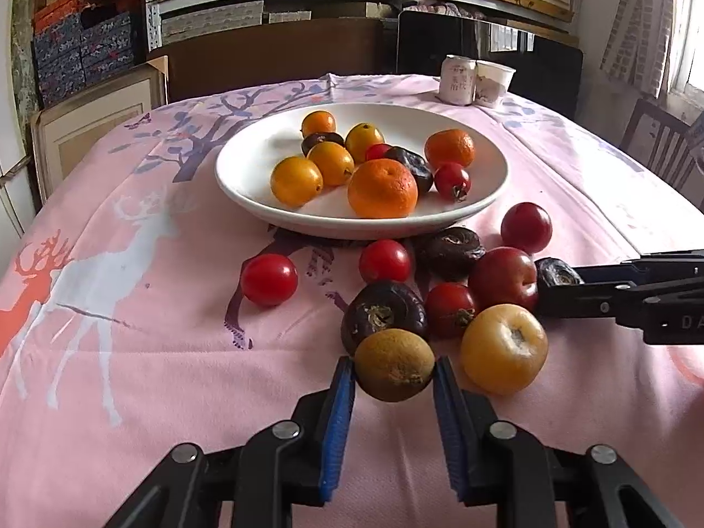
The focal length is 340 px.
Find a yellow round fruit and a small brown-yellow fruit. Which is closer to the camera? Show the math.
Yellow round fruit: pixel (505, 348), depth ≈ 13.5 cm
Small brown-yellow fruit: pixel (395, 365), depth ≈ 11.2 cm
Compare the depths: 11.2 < 13.5
Answer: small brown-yellow fruit
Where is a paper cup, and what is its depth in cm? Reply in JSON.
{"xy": [494, 83], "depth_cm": 51.1}
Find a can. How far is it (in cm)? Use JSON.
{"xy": [458, 80], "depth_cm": 50.6}
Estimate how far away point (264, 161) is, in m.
0.29
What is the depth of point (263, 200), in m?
0.25
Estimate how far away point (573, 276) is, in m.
0.19
